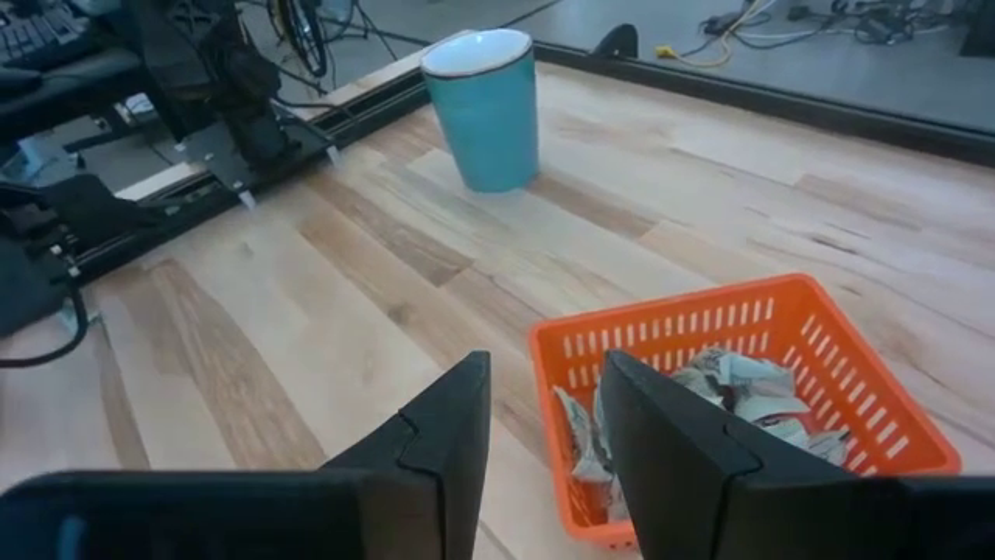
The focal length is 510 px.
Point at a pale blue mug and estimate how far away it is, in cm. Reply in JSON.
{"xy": [478, 69], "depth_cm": 39.3}
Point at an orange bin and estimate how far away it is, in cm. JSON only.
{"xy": [771, 318], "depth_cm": 27.9}
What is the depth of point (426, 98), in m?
0.650
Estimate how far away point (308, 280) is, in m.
0.432
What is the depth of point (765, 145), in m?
0.455
